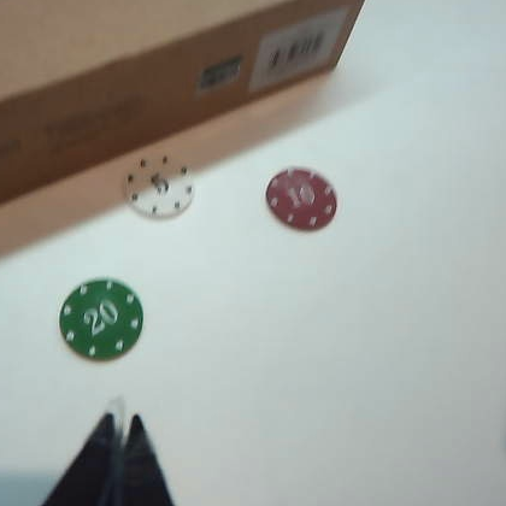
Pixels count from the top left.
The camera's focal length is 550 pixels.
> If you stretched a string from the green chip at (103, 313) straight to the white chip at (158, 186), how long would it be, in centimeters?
approx. 7.8 cm
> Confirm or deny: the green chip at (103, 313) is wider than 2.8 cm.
yes
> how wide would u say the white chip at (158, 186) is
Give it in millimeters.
approx. 36 mm
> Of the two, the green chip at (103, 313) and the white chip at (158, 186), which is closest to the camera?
the green chip
